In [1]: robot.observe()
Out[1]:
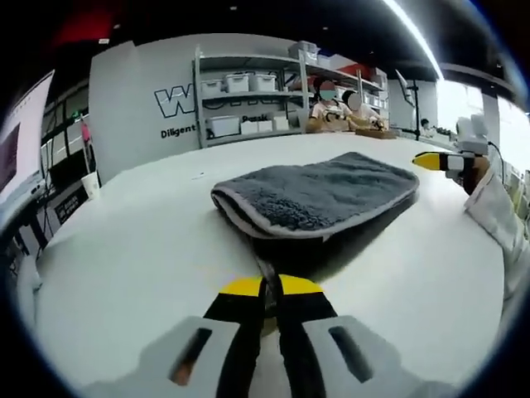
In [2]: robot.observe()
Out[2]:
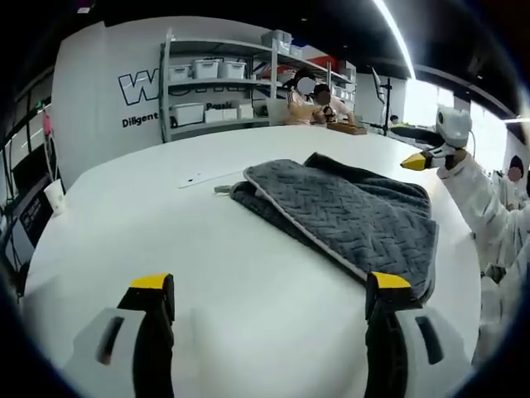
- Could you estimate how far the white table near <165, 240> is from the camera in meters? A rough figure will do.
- 0.20 metres
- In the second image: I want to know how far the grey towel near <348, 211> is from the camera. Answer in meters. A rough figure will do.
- 0.23 metres
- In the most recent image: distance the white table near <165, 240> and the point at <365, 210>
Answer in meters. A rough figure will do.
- 0.28 metres
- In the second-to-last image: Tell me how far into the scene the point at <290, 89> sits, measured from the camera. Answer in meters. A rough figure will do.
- 2.57 metres
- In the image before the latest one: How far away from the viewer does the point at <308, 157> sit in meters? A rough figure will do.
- 0.51 metres
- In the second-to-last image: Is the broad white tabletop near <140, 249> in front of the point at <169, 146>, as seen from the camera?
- yes
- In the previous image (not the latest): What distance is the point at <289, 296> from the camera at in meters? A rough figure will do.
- 0.08 metres
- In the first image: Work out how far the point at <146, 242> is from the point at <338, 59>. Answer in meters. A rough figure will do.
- 4.85 metres
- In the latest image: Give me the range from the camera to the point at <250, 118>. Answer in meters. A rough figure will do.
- 2.33 metres
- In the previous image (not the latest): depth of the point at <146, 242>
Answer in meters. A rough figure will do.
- 0.18 metres
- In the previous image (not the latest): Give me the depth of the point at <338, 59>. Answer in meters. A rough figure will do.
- 3.01 metres
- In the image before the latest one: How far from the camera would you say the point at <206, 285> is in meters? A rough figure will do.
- 0.13 metres
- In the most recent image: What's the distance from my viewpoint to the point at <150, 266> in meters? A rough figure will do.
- 0.16 metres
